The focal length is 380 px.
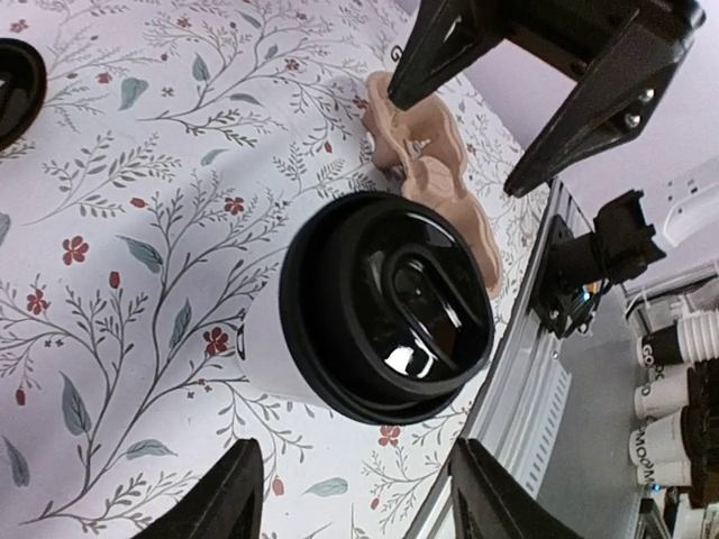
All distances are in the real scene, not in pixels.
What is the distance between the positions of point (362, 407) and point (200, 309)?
0.127m

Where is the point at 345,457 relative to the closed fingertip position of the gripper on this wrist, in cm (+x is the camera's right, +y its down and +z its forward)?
(-0.7, 7.0, 12.6)

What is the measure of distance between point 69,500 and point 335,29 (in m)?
0.466

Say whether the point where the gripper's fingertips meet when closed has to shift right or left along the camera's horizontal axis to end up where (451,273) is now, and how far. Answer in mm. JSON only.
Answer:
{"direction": "right", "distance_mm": 35}

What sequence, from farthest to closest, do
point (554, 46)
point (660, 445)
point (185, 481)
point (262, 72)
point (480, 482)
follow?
point (660, 445) → point (262, 72) → point (185, 481) → point (554, 46) → point (480, 482)

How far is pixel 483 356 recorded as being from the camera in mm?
127

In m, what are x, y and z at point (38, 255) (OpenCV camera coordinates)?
(-0.171, -0.004, 0.157)

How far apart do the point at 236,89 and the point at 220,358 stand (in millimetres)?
202

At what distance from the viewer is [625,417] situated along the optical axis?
0.479 m

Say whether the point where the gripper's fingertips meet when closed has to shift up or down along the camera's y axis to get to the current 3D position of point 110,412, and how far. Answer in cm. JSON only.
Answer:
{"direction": "down", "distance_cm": 2.4}

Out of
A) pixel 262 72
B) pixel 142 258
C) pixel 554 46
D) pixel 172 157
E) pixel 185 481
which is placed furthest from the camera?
pixel 262 72

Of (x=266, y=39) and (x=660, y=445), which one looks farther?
(x=660, y=445)

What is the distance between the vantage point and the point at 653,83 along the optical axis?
0.088m

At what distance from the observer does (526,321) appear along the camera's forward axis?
0.381 m

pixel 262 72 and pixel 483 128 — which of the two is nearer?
pixel 262 72

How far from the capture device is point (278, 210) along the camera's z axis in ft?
0.835

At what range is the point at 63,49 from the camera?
19.1 centimetres

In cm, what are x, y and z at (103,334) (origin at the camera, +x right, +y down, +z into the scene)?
(-13.1, 3.7, 16.7)

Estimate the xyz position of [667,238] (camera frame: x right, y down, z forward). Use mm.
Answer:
(324, -26, 307)

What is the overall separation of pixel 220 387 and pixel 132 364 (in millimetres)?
51

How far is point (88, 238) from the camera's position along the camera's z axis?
176 millimetres

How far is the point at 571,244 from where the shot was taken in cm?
42.5

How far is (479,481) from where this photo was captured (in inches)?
2.85

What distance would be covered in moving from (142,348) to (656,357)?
78.6 centimetres

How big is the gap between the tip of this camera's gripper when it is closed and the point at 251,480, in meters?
0.029

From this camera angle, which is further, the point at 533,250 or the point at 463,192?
the point at 533,250

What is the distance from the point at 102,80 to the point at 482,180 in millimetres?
393
